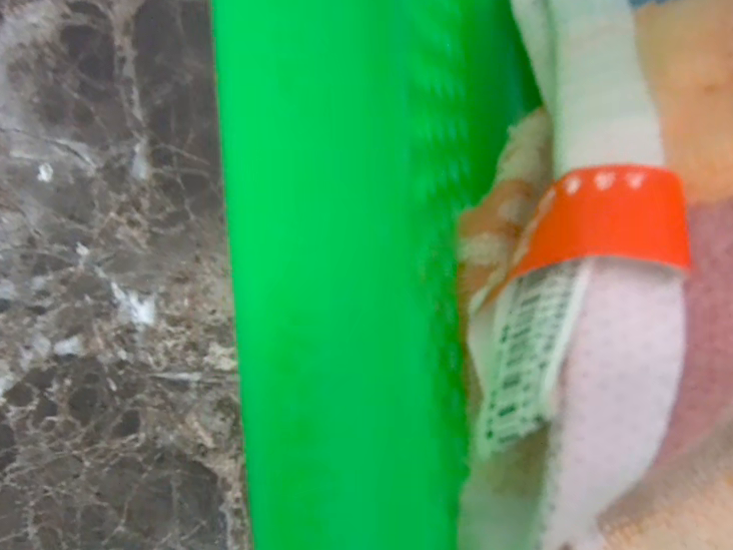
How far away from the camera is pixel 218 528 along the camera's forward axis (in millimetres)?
158

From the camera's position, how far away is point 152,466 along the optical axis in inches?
6.31

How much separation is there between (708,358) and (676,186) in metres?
0.022

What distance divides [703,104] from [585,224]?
0.025m

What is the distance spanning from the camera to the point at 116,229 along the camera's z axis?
0.550 ft

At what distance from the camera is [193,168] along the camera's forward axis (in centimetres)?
16.8

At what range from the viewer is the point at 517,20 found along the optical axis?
0.139 metres

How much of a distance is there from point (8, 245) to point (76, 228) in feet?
0.059

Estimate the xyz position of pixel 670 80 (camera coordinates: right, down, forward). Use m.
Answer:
(0.044, -0.025, 0.103)

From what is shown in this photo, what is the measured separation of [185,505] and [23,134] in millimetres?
94

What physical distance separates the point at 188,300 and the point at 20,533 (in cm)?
7.0

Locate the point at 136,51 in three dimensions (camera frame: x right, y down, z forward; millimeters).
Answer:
(-55, -48, 172)

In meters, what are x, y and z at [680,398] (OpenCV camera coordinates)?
(0.042, 0.016, 0.090)

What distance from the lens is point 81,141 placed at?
170mm

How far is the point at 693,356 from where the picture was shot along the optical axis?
0.293 feet

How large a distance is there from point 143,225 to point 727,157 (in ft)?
0.411

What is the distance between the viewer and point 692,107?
100 millimetres

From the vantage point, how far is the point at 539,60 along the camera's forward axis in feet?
0.421
